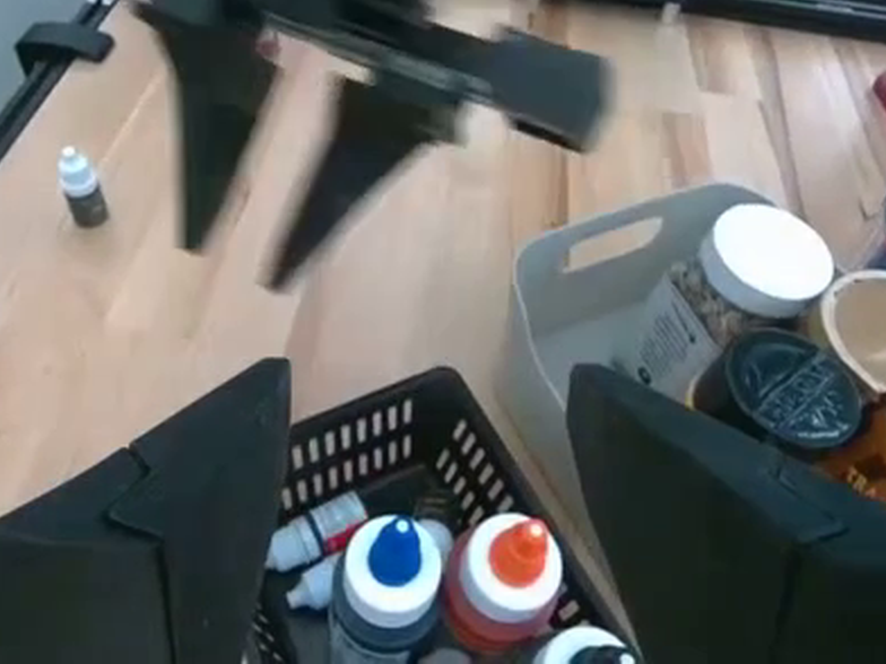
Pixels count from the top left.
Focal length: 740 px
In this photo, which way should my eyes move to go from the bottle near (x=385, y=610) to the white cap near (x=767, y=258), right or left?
right
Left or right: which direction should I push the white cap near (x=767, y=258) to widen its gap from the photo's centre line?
right
